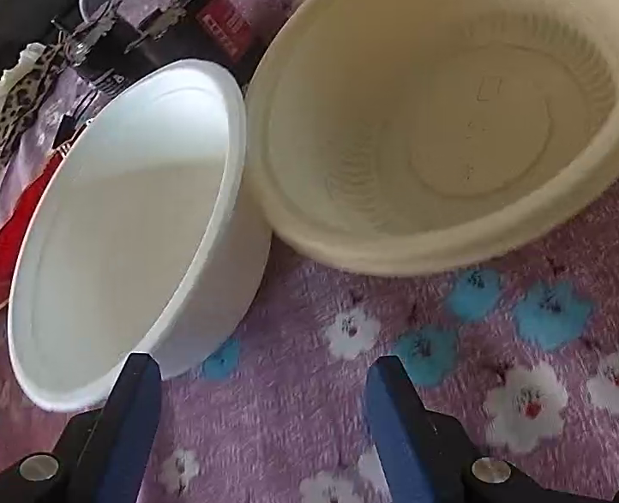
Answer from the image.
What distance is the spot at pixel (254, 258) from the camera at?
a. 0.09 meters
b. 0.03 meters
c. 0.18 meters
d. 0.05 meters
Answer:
c. 0.18 meters
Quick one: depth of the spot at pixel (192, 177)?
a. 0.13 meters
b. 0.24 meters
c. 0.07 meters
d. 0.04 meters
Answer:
b. 0.24 meters
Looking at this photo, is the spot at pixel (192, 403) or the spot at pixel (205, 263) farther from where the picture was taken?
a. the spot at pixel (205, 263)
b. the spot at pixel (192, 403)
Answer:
b. the spot at pixel (192, 403)
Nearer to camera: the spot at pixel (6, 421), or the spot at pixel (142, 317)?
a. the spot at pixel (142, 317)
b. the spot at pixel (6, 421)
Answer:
a. the spot at pixel (142, 317)
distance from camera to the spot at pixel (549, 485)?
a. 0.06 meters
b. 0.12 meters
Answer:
b. 0.12 meters
